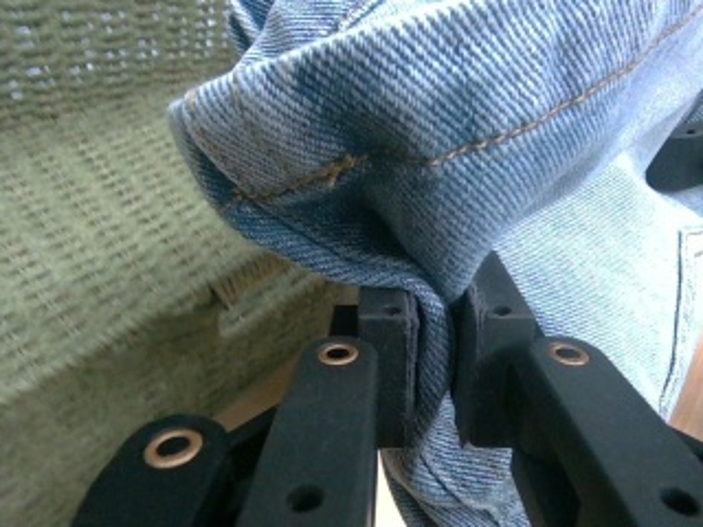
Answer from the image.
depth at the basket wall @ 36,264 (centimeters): 29.5
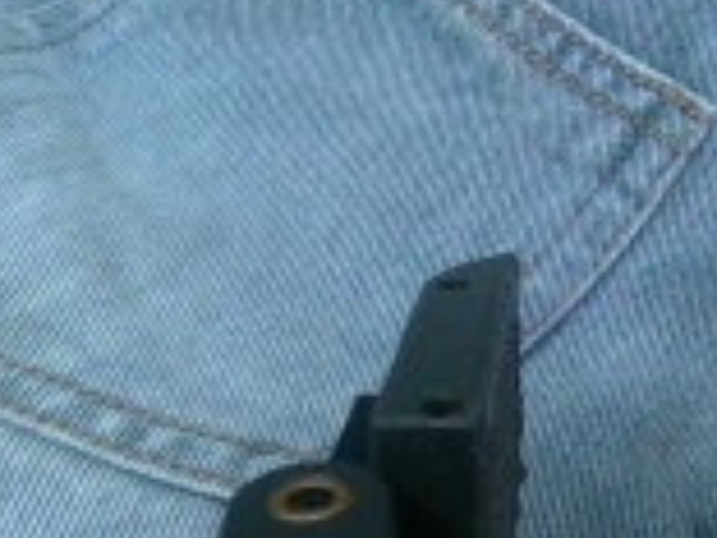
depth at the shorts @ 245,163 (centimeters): 16.2
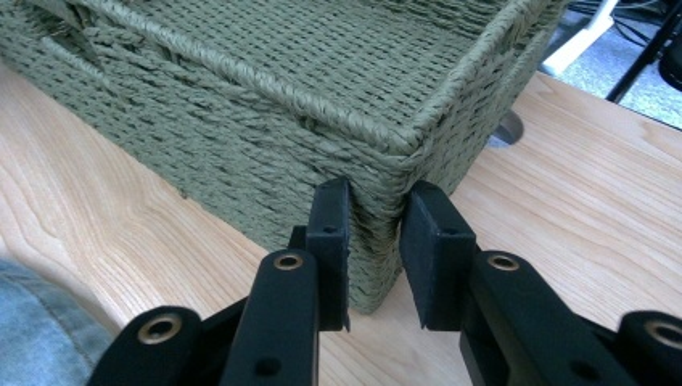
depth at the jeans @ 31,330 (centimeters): 14.3
